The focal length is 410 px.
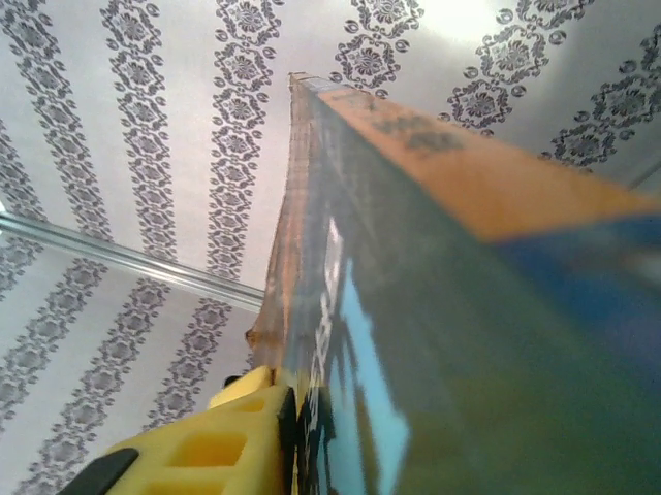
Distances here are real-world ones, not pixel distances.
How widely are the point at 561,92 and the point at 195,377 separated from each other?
737 mm

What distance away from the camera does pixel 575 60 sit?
396 mm

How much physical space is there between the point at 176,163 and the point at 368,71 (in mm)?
339

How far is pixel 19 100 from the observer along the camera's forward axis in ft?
1.946

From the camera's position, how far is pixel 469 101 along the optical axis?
453mm

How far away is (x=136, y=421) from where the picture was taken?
2.326 ft

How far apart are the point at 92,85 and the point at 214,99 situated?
0.576ft

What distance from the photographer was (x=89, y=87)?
1.796 feet

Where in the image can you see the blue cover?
[434, 309]

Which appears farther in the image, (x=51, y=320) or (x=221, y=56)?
(x=51, y=320)

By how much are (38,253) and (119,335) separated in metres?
0.246

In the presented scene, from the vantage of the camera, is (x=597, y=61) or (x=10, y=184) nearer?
(x=597, y=61)

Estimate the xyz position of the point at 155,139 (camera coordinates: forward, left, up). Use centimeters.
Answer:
(59.7, 25.9, 16.6)

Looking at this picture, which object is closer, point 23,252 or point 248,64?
point 248,64

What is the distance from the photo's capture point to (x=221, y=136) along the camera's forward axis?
56.8 cm

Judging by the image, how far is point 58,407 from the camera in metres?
0.687

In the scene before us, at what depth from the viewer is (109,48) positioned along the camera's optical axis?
495 millimetres

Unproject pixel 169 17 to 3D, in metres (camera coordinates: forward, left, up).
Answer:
(0.448, 0.179, 0.262)
